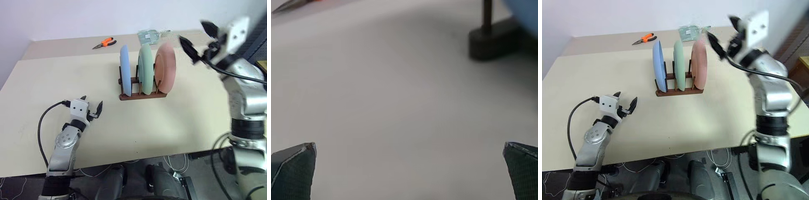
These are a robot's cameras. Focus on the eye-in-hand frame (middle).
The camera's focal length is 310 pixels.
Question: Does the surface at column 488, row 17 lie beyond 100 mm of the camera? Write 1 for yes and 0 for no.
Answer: 1

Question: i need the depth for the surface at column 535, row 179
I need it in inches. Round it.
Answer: 3 in from the camera.

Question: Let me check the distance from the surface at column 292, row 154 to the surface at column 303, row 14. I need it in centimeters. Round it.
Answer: Roughly 39 cm.

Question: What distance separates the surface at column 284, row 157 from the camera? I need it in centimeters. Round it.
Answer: 8 cm.

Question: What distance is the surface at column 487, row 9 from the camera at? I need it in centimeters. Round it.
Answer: Depth: 24 cm.

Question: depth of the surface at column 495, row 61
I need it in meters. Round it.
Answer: I'd say 0.24 m.

